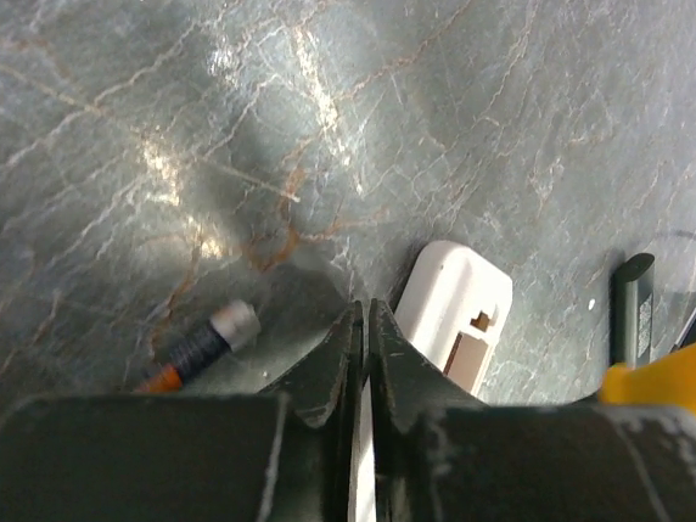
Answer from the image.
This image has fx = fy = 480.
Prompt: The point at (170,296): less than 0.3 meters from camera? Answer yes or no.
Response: Yes.

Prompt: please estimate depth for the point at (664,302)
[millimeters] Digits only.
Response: 363

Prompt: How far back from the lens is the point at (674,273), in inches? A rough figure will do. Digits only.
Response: 14

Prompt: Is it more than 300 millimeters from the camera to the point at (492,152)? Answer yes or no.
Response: No.

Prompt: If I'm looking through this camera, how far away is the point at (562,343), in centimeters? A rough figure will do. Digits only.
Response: 26

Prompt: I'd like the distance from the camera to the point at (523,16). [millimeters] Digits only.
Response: 182

